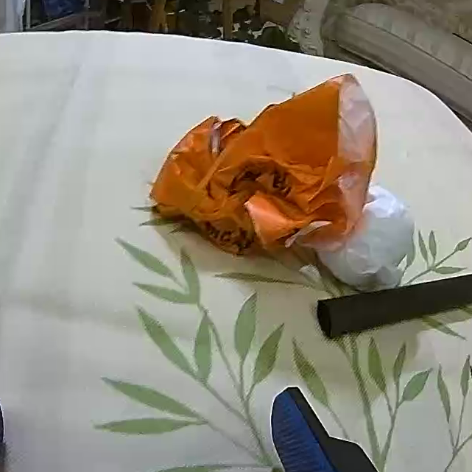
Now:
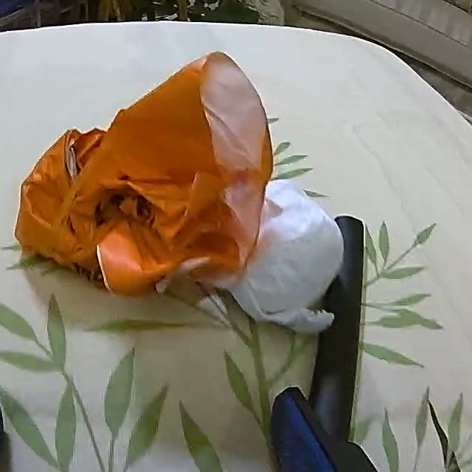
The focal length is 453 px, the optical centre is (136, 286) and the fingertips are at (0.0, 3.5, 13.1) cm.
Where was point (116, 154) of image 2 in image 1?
[265, 136]
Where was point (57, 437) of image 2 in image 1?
[196, 356]
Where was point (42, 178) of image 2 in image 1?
[188, 150]
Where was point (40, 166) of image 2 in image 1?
[187, 140]
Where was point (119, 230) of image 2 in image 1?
[259, 196]
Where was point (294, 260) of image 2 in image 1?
[383, 233]
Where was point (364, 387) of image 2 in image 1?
[422, 346]
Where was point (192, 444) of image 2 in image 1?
[303, 371]
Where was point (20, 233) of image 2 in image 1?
[159, 194]
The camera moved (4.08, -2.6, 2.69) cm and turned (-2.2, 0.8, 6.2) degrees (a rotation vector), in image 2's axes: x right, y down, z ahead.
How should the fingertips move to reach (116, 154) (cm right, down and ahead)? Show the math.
Same point in image 1: (265, 136)
Lens distortion: too large to triangulate
Estimated depth ≈ 11.6 cm
Right of the camera = (x − centre x) × depth / focal length = (116 − 136) × 11.6 / 453 = -0.5 cm
Down from the camera = (y − centre y) × depth / focal length = (154 − 286) × 11.6 / 453 = -3.4 cm
Offset = (right, down, depth) − fingertips = (-0.5, -3.4, 11.6) − (0.0, 3.5, 13.1) = (-0.5, -6.9, -1.5) cm
Is that point where the fingertips would close? no
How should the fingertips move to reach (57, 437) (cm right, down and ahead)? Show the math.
Same point in image 1: (196, 356)
Lens distortion: small
Without the rotation = (196, 356) rotated by (2.2, -0.8, -6.2) degrees = (196, 332)
Parallax in x = 196 − 57 = 139 px
Pixels from centre = 196 − 136 = 60 px
Depth = (focal length × move right − pixels from centre × move ahead) / parallax = (453 × 4.08 − 60 × 2.69) / 139 = (1848.24 − 161.4) / 139 = 1686.84 / 139 = 12.1 cm
Right of the camera ≈ -2.2 cm
Down from the camera ≈ 4.3 cm
Offset = (right, down, depth) − fingertips = (-2.2, 4.3, 12.1) − (0.0, 3.5, 13.1) = (-2.2, 0.8, -1.0) cm
Is that point where the fingertips would close? maybe
